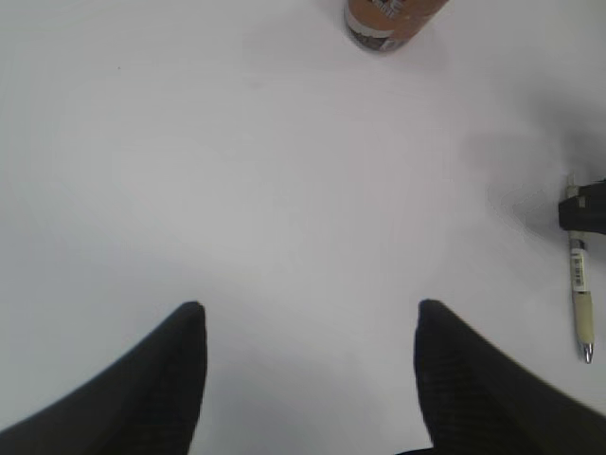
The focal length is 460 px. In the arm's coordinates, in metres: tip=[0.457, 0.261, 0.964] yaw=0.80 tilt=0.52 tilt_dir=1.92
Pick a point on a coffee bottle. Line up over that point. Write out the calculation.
Coffee bottle: at (389, 24)
Spot straight below the gripper: (236, 288)
Gap right in the picture ≈ 0.091 m
Gap up in the picture ≈ 0.171 m
Picture right, in the arm's axes = (cos(yaw), sin(yaw)) = (cos(0.80), sin(0.80)) = (0.697, 0.717)
Picture up, in the arm's axes = (-sin(yaw), cos(yaw)) = (-0.717, 0.697)
Move = gap right × picture right + gap up × picture up = 0.091 × (0.697, 0.717) + 0.171 × (-0.717, 0.697) = (-0.059, 0.184) m
Target = tip + move = (0.457, 0.261) + (-0.059, 0.184) = (0.398, 0.445) m
Distance to move = √((-0.059)² + 0.184²) = 0.193 m
Lined up before moving (within 0.02 m)? 0.193 ≥ 0.02, so no
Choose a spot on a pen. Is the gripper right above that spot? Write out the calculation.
Pen: at (579, 304)
Spot straight below the gripper: (236, 288)
Gap right in the picture ≈ 0.257 m
Gap up in the picture ≈ -0.014 m
Picture right, in the arm's axes = (cos(yaw), sin(yaw)) = (cos(0.80), sin(0.80)) = (0.697, 0.717)
Picture up, in the arm's axes = (-sin(yaw), cos(yaw)) = (-0.717, 0.697)
Move = gap right × picture right + gap up × picture up = 0.257 × (0.697, 0.717) + (-0.014) × (-0.717, 0.697) = (0.189, 0.175) m
Target = tip + move = (0.457, 0.261) + (0.189, 0.175) = (0.646, 0.436) m
Distance to move = √(0.189² + 0.175²) = 0.258 m
Lined up (within 0.02 m)? 0.258 ≥ 0.02, so no
